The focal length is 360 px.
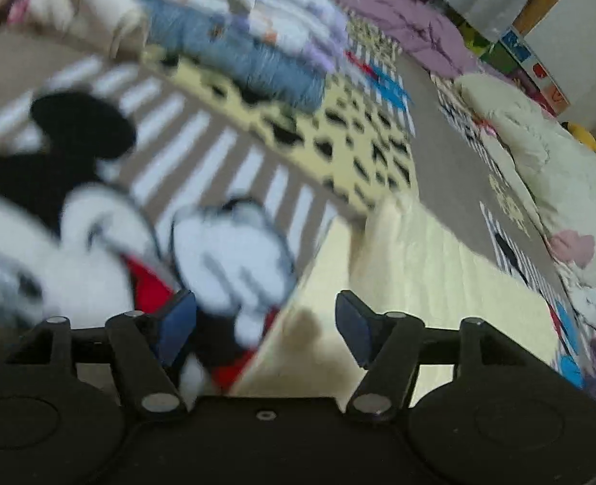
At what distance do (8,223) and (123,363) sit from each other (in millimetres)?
112

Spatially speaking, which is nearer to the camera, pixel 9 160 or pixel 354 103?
pixel 9 160

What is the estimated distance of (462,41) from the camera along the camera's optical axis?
1.099 metres

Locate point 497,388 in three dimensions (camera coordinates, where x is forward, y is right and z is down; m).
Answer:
(0.062, 0.042, 0.031)

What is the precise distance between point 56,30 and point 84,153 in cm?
10.9

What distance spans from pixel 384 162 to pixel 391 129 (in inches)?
3.76

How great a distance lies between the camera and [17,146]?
14.5 cm

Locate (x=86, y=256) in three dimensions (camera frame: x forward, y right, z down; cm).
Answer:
(14.1, -9.5, 0.8)

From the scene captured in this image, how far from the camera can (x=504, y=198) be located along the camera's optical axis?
0.575 m

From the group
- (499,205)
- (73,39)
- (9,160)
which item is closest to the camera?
(9,160)

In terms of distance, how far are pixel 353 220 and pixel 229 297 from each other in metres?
0.129

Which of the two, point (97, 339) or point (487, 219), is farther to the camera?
point (487, 219)

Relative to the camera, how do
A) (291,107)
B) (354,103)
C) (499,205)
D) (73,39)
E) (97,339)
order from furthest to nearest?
(499,205) → (354,103) → (291,107) → (73,39) → (97,339)

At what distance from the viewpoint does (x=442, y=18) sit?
3.572 ft

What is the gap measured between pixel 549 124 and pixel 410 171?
0.719 m

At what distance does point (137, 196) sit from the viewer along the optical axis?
176 mm

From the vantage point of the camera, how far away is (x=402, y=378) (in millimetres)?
72

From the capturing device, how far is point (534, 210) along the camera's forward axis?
0.677 meters

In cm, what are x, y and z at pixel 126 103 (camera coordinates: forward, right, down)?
(20.8, -11.5, -9.3)

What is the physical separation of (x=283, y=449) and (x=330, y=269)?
6.93 inches

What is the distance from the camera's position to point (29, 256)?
12.4 cm

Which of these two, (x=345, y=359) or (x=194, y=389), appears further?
(x=345, y=359)

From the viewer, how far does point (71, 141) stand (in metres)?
0.168
